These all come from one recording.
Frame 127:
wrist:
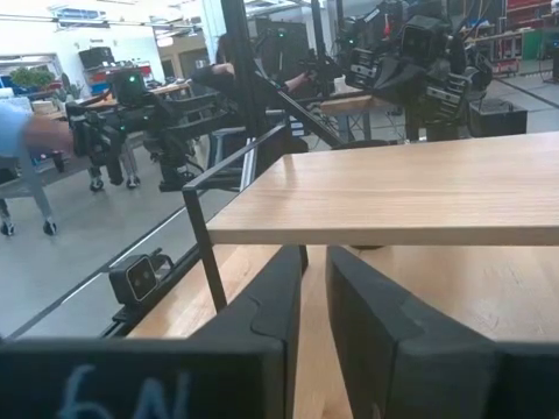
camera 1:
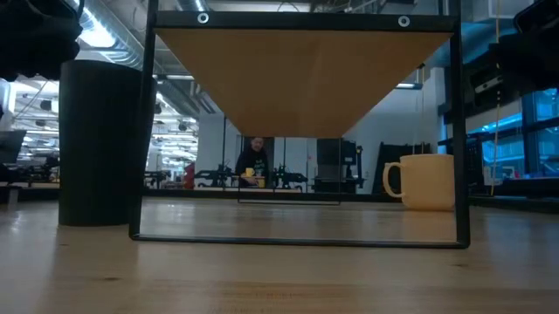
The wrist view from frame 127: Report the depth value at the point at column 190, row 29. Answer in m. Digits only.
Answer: 3.855
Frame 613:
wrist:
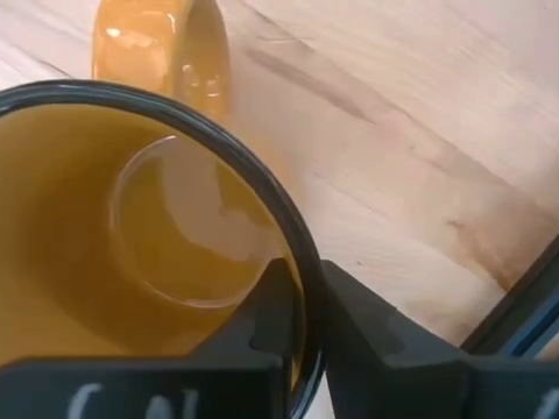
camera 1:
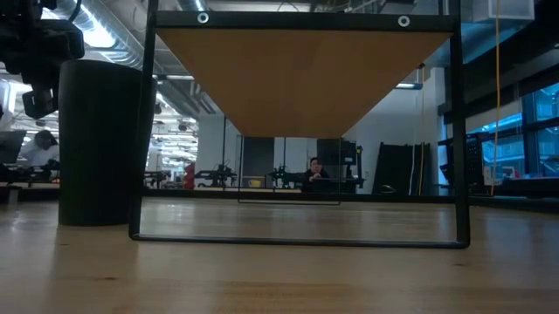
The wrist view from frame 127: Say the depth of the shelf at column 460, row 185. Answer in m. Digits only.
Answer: 0.268
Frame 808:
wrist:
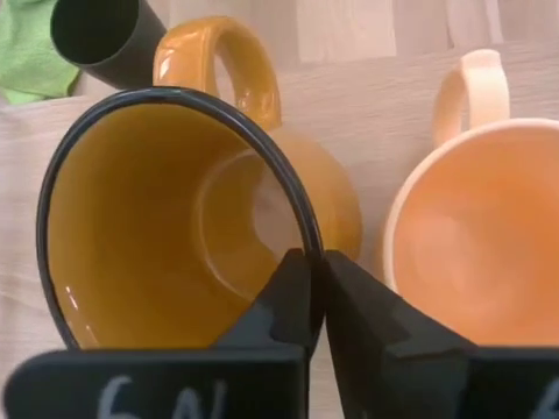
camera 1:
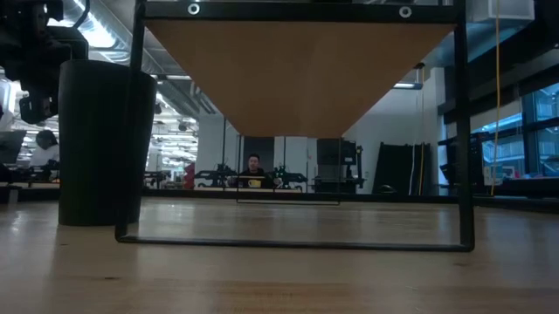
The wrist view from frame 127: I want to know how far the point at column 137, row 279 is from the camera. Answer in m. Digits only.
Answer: 0.448
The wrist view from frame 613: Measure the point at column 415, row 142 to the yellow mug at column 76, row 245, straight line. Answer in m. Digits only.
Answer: 0.151
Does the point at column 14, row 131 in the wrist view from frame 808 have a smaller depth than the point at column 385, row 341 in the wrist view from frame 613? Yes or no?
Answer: no
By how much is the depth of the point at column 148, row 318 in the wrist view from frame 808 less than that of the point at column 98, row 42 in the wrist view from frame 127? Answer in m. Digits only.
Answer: 3.627
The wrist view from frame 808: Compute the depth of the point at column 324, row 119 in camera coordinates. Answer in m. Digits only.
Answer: 0.220
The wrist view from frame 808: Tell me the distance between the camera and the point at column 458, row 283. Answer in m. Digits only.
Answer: 0.192
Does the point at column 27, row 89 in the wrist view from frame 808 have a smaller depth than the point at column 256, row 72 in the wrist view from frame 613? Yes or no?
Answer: no
